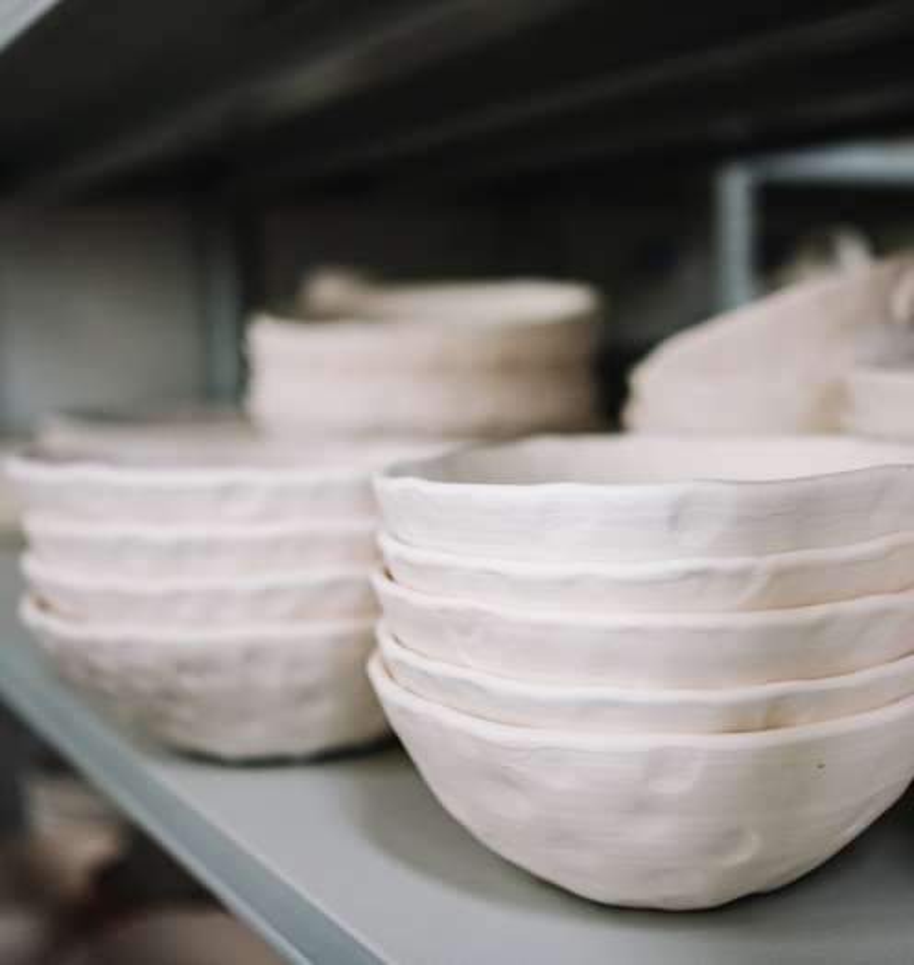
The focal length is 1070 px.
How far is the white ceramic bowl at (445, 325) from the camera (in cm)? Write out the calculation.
Edge pixels: (250, 320), (602, 318)
Real span ≈ 26.6 cm
Span in the image = √((602 - 250)² + (320 - 318)²) = 352 px
Depth = focal length · real span / span in the image = 1070 · 26.6 / 352 = 80.9 cm
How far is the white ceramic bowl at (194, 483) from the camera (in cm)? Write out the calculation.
Edge pixels: (10, 480), (370, 488)
Real span ≈ 18.0 cm
Span in the image = √((370 - 10)² + (488 - 480)²) = 360 px
Depth = focal length · real span / span in the image = 1070 · 18.0 / 360 = 53.5 cm
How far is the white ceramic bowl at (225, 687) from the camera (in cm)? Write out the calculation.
Edge pixels: (20, 618), (373, 643)
Real span ≈ 18.2 cm
Span in the image = √((373 - 20)² + (643 - 618)²) = 354 px
Depth = focal length · real span / span in the image = 1070 · 18.2 / 354 = 55.0 cm
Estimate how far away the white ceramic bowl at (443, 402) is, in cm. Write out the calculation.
Edge pixels: (246, 398), (598, 398)
Real span ≈ 26.9 cm
Span in the image = 598 - 246 = 352 px
Depth = focal length · real span / span in the image = 1070 · 26.9 / 352 = 81.8 cm
